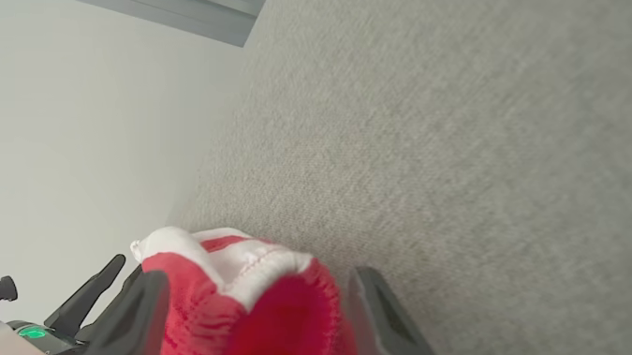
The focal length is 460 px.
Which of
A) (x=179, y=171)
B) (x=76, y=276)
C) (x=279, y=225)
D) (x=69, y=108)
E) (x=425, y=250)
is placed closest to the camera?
(x=425, y=250)

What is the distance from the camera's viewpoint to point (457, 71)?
0.438 feet

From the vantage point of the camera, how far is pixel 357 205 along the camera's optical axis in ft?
0.512

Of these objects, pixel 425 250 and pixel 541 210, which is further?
pixel 425 250

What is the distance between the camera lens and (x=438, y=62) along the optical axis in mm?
141

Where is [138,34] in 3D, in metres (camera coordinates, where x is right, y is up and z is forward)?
(-0.200, 0.161, 0.520)

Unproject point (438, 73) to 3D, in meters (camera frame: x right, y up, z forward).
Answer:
(0.034, 0.029, 0.140)

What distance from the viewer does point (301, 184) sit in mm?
192

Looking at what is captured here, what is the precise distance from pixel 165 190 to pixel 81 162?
130mm

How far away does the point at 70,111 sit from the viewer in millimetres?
567

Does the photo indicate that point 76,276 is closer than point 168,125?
No

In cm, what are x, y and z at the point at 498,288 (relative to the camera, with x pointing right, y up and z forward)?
(4.0, -2.5, 10.5)

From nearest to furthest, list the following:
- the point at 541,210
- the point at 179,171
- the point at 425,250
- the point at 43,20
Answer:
the point at 541,210 → the point at 425,250 → the point at 43,20 → the point at 179,171

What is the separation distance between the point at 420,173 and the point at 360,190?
0.027 metres

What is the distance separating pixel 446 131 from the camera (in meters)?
0.131

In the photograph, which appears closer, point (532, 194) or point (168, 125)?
point (532, 194)

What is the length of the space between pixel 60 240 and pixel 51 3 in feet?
1.384

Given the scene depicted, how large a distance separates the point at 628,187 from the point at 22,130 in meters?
0.653

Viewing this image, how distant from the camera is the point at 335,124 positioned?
181mm

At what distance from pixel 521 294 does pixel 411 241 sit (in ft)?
0.117

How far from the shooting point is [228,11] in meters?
0.534

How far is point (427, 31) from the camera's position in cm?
15.0
